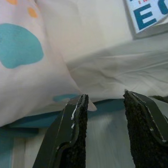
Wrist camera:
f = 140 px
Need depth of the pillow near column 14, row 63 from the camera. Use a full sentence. In this image, the depth of the pillow near column 14, row 63 is roughly 151 mm.
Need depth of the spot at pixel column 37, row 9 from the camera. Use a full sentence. In this image, the depth of the spot at pixel column 37, row 9 is roughly 187 mm.
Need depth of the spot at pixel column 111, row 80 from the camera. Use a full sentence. In this image, the depth of the spot at pixel column 111, row 80 is roughly 277 mm.
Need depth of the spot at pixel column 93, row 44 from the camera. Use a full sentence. In this image, the depth of the spot at pixel column 93, row 44 is roughly 230 mm.
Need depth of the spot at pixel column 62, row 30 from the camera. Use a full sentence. In this image, the depth of the spot at pixel column 62, row 30 is roughly 260 mm.
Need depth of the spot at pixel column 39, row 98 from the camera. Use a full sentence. In this image, the depth of the spot at pixel column 39, row 98 is roughly 193 mm.
